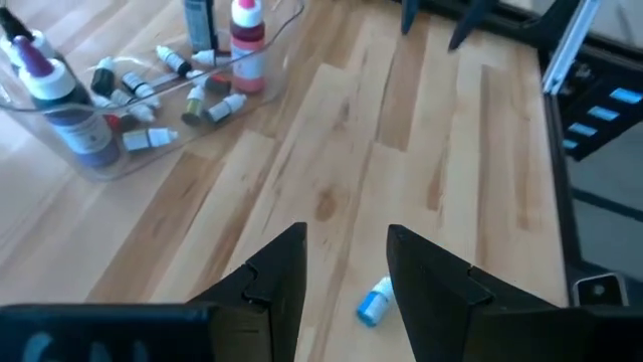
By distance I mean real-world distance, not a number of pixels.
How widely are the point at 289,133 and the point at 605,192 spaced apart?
151.6 centimetres

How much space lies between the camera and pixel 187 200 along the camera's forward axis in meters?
0.303

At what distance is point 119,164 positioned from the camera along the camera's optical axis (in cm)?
31.0

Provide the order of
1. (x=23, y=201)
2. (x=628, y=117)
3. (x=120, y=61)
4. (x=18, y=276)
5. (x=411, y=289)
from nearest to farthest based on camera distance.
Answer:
(x=411, y=289)
(x=18, y=276)
(x=23, y=201)
(x=120, y=61)
(x=628, y=117)

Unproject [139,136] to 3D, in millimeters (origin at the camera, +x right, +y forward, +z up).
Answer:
(-178, 312, 46)

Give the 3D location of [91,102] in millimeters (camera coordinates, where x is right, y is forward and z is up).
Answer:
(-193, 267, 68)

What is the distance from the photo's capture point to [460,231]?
336 mm

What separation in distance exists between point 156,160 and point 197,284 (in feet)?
0.435

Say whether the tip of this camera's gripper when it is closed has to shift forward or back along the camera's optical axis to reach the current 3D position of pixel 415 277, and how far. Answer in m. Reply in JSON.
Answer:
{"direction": "back", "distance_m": 0.026}

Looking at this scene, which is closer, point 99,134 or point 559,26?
point 99,134

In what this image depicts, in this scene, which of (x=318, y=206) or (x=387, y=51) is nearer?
(x=318, y=206)

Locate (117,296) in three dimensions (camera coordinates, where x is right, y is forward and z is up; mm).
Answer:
(-162, 252, -88)

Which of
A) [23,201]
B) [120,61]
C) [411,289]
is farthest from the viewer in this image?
[120,61]

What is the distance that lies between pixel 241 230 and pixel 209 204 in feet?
0.133

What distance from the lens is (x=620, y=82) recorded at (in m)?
0.605

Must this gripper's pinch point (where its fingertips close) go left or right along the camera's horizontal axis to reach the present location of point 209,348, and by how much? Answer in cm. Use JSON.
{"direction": "left", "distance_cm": 2.3}

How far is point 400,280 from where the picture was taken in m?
0.094

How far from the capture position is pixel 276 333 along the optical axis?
2.44 inches

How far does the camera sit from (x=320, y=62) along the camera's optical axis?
43.6cm

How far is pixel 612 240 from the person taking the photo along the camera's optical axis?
1174 mm

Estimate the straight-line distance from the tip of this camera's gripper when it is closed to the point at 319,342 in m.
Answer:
0.185

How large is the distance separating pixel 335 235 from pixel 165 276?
15.0 cm

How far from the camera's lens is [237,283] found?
0.213ft

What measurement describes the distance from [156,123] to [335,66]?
0.237 metres

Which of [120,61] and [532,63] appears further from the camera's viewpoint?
[532,63]

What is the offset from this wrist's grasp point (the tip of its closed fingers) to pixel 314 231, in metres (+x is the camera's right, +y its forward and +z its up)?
(-0.019, 0.199, -0.027)
